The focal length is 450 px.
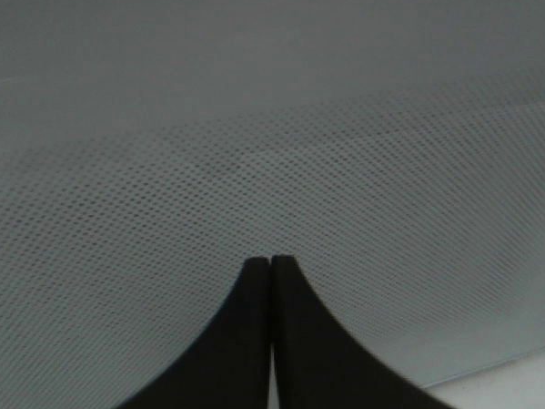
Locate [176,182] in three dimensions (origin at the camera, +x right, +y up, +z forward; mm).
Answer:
(-37, 9, 175)

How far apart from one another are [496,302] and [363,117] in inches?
6.53

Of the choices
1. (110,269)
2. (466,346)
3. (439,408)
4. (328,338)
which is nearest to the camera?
(439,408)

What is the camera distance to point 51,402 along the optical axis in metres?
0.21

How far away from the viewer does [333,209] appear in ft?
0.67

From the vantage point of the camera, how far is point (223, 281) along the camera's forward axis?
0.672ft

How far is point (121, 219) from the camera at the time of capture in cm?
17.5

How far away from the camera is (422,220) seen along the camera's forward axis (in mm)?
225

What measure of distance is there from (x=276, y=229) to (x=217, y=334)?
0.388ft

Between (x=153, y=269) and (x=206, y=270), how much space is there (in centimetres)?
2.3

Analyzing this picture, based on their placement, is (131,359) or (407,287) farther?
(407,287)

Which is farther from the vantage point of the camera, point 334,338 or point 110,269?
point 110,269

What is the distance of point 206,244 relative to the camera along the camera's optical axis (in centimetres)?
19.2

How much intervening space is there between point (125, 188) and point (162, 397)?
0.12 m

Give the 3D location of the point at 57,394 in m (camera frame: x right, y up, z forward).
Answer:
(-0.097, -0.086, 0.209)

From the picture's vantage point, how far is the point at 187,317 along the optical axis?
0.21 meters

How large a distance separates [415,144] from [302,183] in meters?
0.06

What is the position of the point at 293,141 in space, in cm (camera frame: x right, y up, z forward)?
(0.9, 2.6, 18.2)

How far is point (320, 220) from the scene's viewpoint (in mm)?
205

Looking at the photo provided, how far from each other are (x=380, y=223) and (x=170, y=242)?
0.326 feet

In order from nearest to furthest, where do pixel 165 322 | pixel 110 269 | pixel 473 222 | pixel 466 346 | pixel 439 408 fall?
pixel 439 408 → pixel 110 269 → pixel 165 322 → pixel 473 222 → pixel 466 346

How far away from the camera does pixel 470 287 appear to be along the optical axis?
26.4 cm

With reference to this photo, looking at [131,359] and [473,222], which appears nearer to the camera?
[131,359]
